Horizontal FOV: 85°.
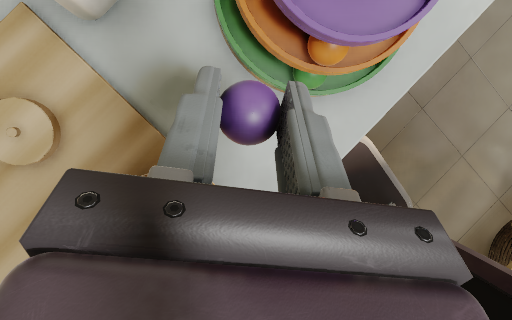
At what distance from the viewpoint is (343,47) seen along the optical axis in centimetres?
22.1

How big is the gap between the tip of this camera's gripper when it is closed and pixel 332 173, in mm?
73

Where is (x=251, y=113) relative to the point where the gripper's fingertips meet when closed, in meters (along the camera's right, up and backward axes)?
(0.001, -0.011, 0.019)

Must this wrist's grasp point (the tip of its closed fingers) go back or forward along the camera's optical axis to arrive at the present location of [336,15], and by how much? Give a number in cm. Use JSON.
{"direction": "forward", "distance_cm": 5.5}

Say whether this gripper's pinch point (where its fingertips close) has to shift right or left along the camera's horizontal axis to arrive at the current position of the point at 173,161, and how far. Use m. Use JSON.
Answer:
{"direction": "left", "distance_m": 0.022}

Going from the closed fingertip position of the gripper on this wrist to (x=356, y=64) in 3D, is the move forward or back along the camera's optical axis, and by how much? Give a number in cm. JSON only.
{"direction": "forward", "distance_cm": 10.6}

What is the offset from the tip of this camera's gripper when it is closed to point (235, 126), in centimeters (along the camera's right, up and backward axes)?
(-0.7, -1.7, 1.6)

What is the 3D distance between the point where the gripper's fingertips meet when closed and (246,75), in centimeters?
16.5

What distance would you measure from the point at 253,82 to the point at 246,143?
0.099 ft

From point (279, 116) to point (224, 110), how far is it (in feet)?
0.092

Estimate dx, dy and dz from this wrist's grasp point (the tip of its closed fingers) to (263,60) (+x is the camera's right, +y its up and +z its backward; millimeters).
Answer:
(11, 69, -137)

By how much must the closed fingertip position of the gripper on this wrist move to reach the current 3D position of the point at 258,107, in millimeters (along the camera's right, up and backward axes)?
(4, -9, 19)

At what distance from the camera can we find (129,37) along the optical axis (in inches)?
11.18

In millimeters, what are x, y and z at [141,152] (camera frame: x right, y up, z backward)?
(-120, 8, -294)

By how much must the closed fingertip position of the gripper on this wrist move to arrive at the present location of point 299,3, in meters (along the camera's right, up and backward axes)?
(0.034, 0.079, -0.051)

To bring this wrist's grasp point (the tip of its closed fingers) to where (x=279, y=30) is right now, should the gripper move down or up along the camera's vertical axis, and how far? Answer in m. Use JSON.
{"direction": "up", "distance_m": 0.079}

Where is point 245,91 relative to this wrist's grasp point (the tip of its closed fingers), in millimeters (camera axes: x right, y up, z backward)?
(-2, -1, 17)

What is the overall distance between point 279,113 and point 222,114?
0.028 meters

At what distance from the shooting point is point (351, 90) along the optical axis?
1.055ft

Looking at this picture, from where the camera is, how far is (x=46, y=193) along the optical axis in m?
0.287
